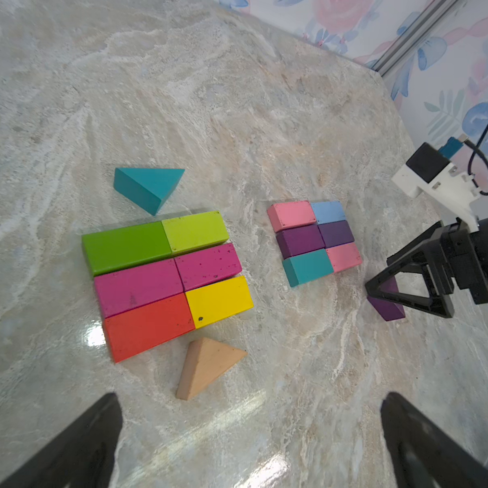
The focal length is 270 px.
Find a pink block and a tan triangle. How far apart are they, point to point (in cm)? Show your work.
Pink block: pixel (130, 288), depth ≈ 20.5 cm
Tan triangle: pixel (211, 356), depth ≈ 20.5 cm
Difference in the image plane ≈ 7.7 cm
Depth difference = 20.5 − 20.5 = 0.0 cm
Straight-line distance = √(difference in the image plane² + depth difference²) = √(7.7² + 0.0²) = 7.7 cm
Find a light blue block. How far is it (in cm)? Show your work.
Pixel: (146, 185)
Edges: (148, 212), (149, 168)
Size in the image = √((149 − 148)² + (212 − 168)²) = 44 px
Physical size ≈ 3.6 cm
Depth = focal length × physical size / size in the image = 270 × 3.6 / 44 = 22.1 cm
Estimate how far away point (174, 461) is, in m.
0.196
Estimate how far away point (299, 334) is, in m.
0.289
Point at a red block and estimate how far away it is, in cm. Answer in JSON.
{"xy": [138, 329], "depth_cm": 19.9}
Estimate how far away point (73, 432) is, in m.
0.074
